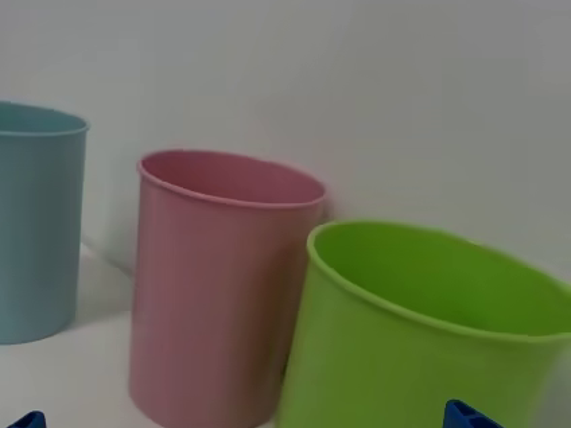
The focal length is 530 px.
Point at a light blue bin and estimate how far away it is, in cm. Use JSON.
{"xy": [4, 211], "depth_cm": 48.8}
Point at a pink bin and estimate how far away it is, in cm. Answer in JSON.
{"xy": [220, 265], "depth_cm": 40.4}
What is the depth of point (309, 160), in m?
0.499
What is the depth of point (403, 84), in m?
0.422
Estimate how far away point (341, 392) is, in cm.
29.6
